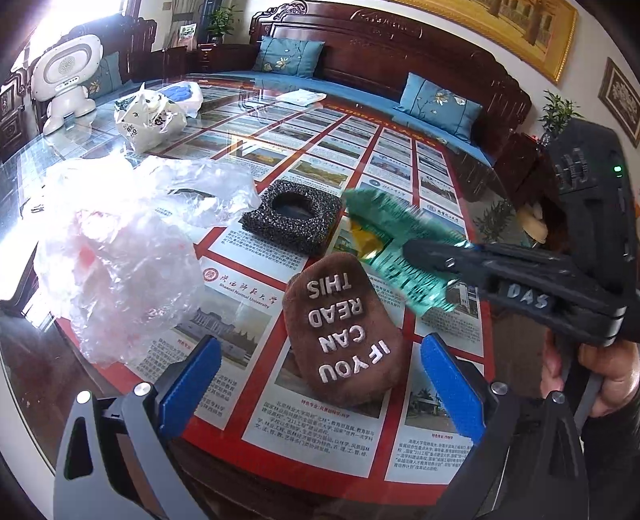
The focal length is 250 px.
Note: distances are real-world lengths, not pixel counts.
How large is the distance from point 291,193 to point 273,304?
102 mm

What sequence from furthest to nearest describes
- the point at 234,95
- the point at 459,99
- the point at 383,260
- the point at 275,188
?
the point at 459,99 → the point at 234,95 → the point at 275,188 → the point at 383,260

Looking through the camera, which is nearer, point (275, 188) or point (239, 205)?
point (239, 205)

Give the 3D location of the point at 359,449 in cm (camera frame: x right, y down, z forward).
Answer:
(2.1, 10.4, 10.6)

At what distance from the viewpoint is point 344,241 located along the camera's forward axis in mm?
213

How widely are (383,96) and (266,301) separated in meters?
1.732

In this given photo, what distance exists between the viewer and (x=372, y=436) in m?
0.112

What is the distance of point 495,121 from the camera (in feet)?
3.682

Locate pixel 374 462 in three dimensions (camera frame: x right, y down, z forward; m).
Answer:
(0.030, 0.113, 0.101)

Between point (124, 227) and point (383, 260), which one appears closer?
point (124, 227)

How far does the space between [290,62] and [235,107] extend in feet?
4.618

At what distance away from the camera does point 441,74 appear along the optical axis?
1.109 metres

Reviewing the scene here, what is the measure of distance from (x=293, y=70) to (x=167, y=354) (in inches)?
73.18

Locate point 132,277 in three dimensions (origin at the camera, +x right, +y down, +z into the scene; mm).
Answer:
(-72, 6, 75)

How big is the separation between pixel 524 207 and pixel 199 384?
5.452ft

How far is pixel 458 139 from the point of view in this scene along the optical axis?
1.135 m

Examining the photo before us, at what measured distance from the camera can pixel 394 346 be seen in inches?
5.22

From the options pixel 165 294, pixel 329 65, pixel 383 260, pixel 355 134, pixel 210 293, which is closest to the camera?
pixel 165 294

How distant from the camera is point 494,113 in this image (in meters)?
1.097

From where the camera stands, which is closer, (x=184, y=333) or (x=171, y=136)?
(x=184, y=333)

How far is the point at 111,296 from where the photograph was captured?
7.1 cm

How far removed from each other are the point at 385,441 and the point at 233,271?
0.490ft

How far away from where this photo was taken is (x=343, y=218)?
23.3 centimetres
